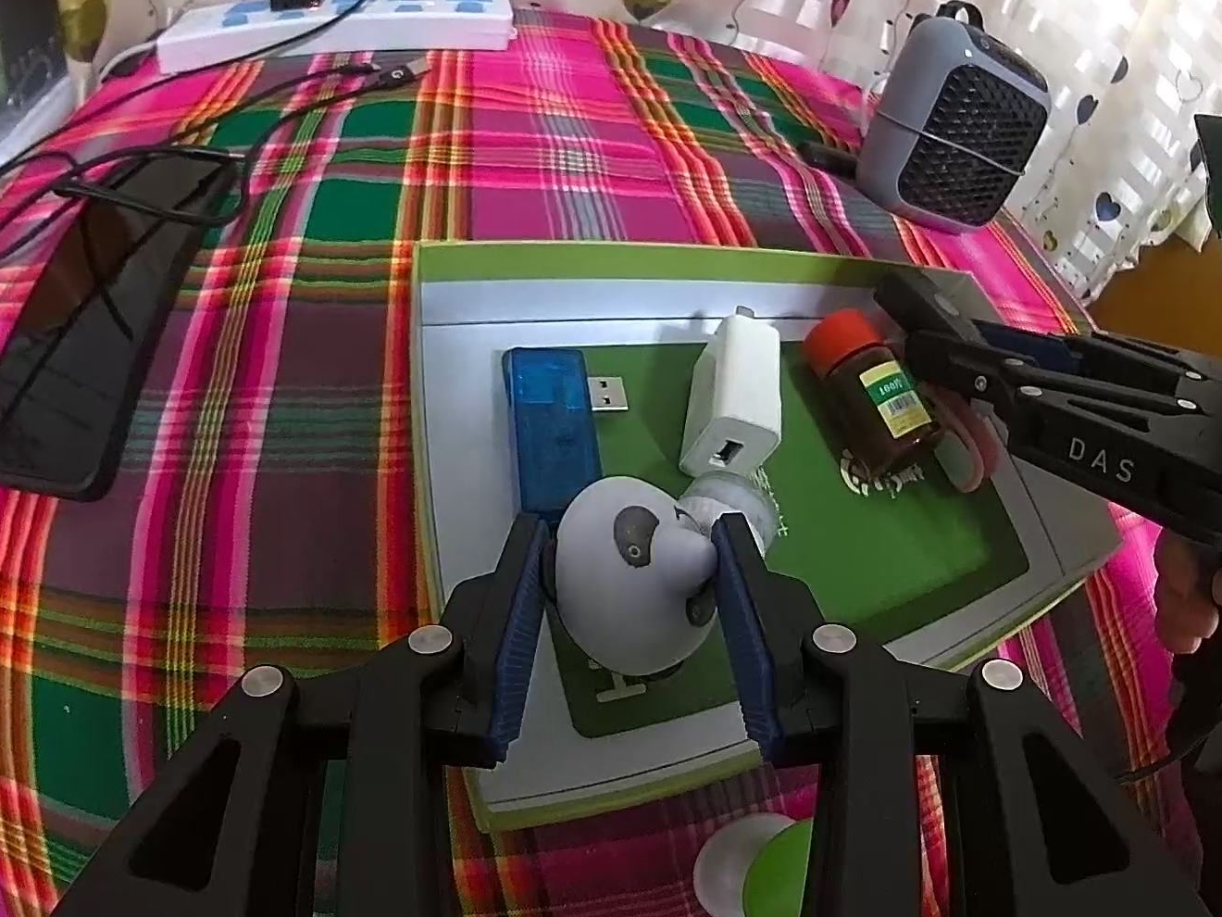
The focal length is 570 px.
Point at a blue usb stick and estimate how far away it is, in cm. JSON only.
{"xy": [553, 421], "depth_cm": 14.9}
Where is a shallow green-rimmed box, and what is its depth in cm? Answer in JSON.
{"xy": [627, 259], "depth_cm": 17.6}
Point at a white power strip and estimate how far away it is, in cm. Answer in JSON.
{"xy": [343, 32], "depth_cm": 28.3}
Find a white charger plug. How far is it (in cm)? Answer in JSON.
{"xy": [733, 403], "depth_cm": 14.5}
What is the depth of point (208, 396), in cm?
14.1
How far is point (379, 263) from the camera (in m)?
0.188
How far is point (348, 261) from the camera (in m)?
0.185
